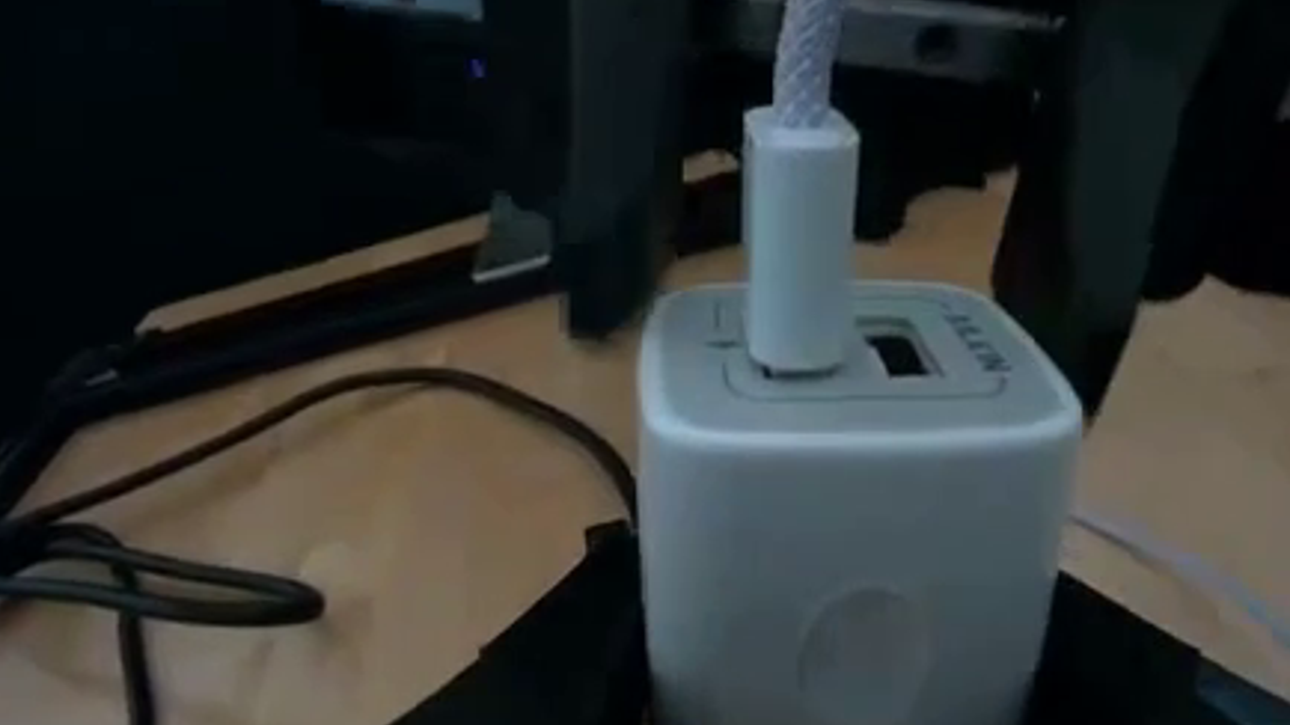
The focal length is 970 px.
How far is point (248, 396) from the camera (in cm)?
57.3
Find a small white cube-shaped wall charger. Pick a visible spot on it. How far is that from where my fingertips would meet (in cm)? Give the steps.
Where the fingertips would meet: pixel (797, 575), depth ≈ 11.0 cm
Small white cube-shaped wall charger: pixel (851, 566), depth ≈ 6.9 cm
Forward = object depth - fingertip depth = 6.9 - 11.0 = -4.1 cm
Right of the fingertips ≈ 0.0 cm
Down from the fingertips ≈ -0.8 cm
Total distance = sqrt(forward^2 + right^2 + down^2) = sqrt((-4.1)^2 + 0.0^2 + (-0.8)^2) = 4.2 cm
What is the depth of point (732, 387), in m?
0.07
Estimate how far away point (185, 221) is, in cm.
109.0
